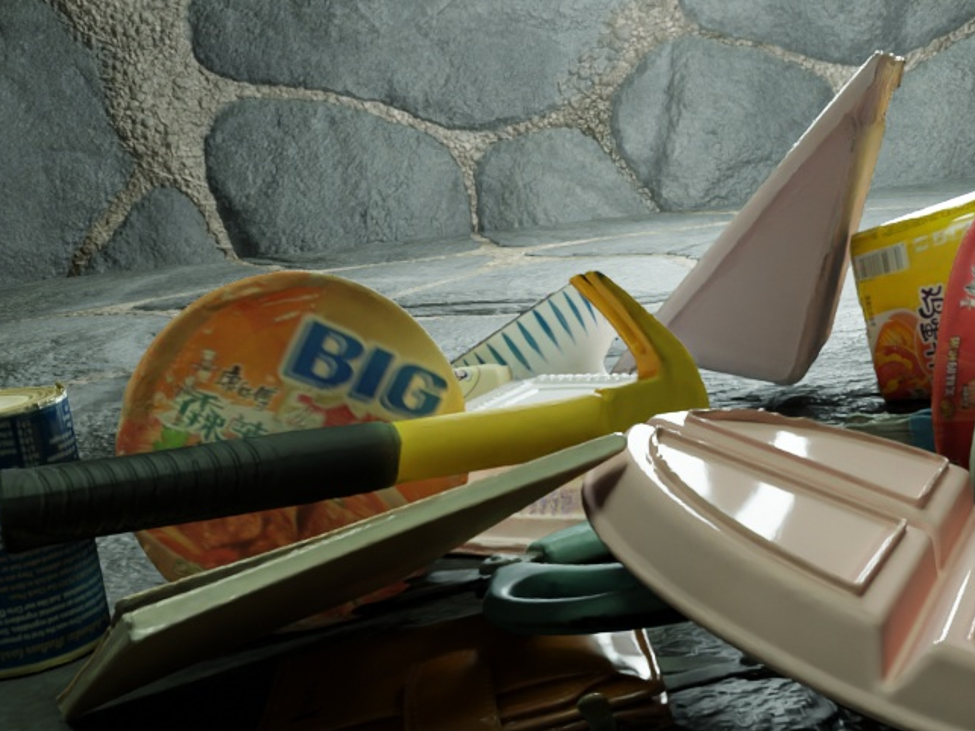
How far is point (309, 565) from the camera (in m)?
0.45
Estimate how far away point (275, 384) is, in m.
0.57
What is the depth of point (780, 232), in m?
0.85
